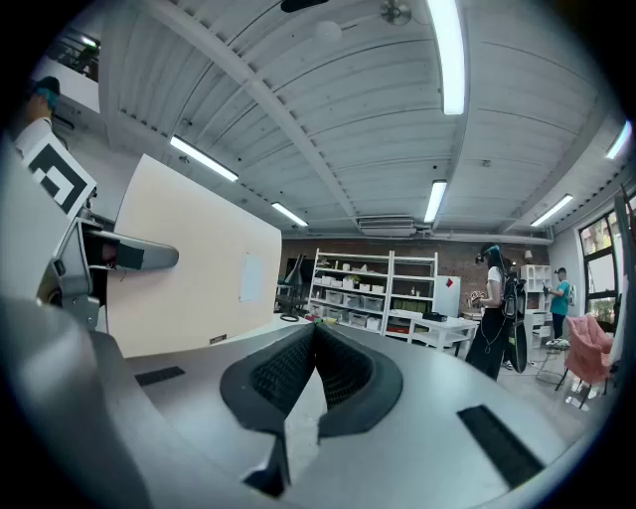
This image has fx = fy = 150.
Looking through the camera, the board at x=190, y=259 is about 15.7 cm away.
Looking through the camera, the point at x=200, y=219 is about 16.5 cm away.
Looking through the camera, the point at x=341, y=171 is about 235.1 cm away.
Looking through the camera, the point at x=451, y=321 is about 137.6 cm away.
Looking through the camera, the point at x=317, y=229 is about 511.6 cm away.
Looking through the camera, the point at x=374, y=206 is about 322.1 cm away.
